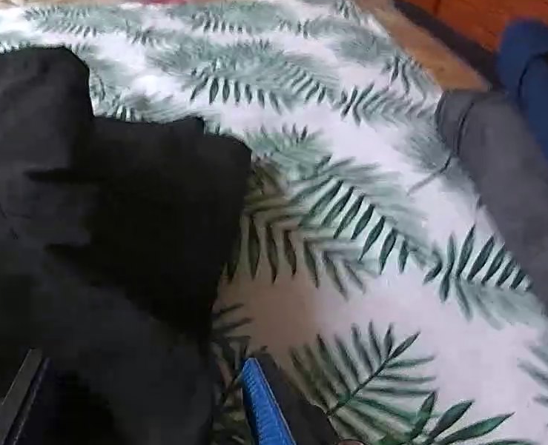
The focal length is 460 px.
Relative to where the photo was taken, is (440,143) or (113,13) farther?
(113,13)

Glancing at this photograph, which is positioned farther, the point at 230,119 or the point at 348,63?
the point at 348,63

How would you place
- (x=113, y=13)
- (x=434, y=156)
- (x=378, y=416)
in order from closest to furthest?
1. (x=378, y=416)
2. (x=434, y=156)
3. (x=113, y=13)

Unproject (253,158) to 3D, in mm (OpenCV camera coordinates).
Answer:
(-14, -47, 332)

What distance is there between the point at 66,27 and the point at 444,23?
60.0 centimetres

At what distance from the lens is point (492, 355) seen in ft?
0.67

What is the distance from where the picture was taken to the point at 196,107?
0.38 m

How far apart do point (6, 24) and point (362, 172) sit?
0.54 meters

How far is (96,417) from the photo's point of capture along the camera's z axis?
0.421 ft

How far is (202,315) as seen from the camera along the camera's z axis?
20.3 cm

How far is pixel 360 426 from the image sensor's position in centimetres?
17.5

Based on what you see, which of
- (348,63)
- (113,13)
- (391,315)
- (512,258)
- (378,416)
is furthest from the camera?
(113,13)

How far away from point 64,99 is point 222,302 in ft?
0.41

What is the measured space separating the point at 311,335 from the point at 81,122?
0.479 ft

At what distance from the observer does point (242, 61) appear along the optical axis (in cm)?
47.0

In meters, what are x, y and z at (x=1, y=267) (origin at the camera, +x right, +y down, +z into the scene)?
(-0.098, 0.016, 0.143)

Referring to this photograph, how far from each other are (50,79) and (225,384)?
0.542 ft

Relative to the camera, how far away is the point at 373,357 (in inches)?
8.02

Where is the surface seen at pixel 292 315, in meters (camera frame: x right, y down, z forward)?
(0.010, 0.045, 0.221)

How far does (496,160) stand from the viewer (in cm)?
26.6

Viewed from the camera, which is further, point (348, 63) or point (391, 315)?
point (348, 63)

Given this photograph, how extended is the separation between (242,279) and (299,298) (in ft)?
0.10

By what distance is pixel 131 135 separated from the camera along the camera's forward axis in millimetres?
289
